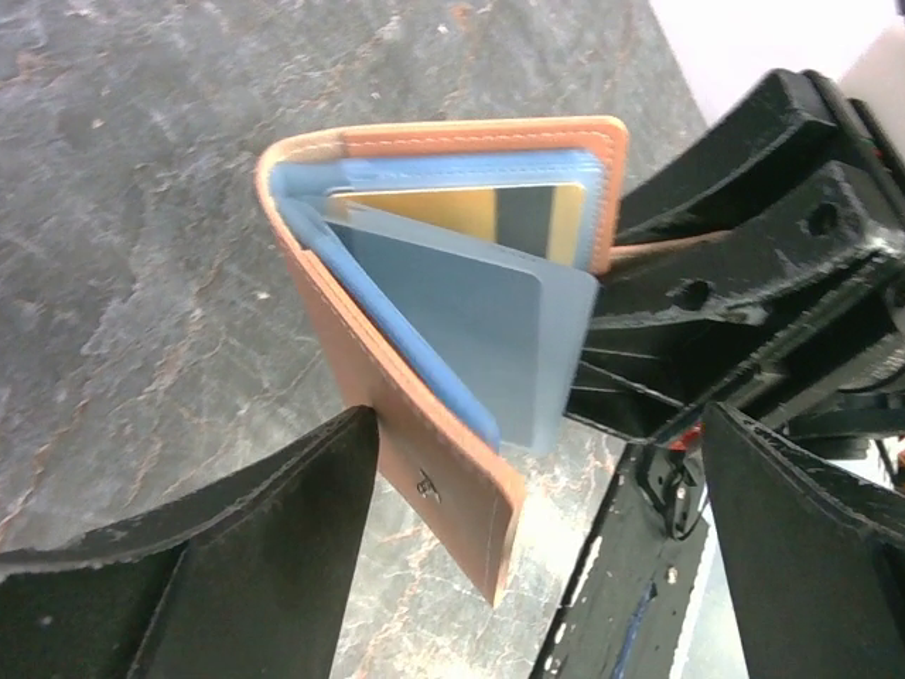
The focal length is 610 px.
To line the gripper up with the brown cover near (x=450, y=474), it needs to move 0.6 inches to the left.
